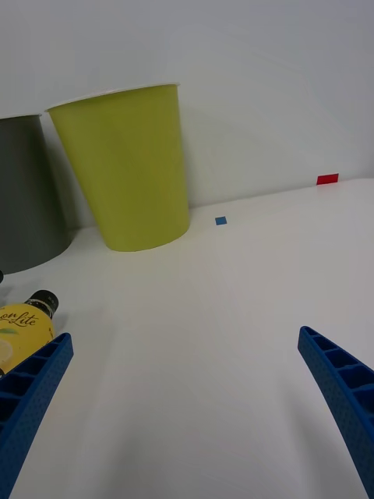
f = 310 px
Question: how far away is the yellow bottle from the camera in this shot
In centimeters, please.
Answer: 26.1 cm

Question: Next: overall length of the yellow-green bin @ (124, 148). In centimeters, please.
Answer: 23.2 cm

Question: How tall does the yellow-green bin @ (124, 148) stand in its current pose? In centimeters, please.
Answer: 22.4 cm

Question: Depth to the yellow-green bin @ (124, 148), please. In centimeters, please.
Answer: 42.3 cm

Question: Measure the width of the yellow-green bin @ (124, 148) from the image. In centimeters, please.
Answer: 16.5 cm

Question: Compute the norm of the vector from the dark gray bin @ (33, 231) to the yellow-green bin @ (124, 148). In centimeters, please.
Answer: 21.8 cm

